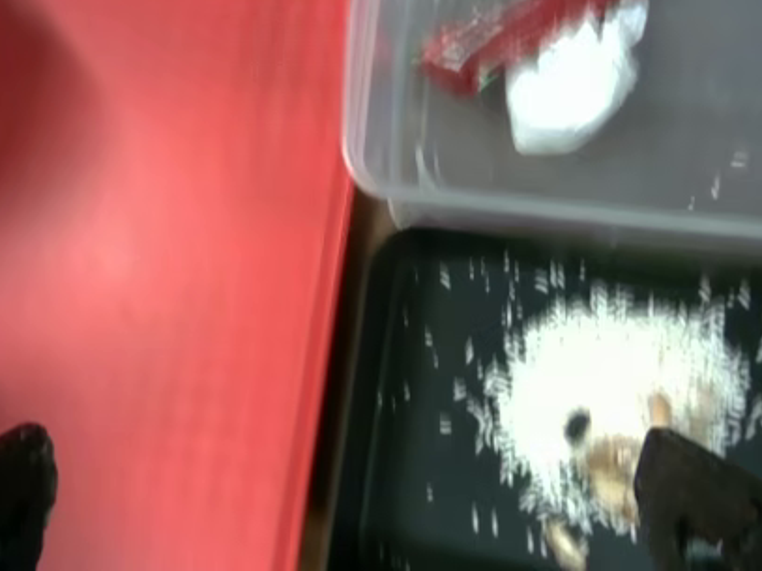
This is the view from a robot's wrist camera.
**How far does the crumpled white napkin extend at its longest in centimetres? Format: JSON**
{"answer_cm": 7.7}

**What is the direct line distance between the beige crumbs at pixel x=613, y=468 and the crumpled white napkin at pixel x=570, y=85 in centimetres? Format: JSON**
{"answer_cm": 18.3}

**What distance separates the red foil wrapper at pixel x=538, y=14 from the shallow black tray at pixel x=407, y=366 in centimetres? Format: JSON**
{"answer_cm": 19.2}

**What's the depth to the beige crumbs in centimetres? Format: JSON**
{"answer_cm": 28.7}

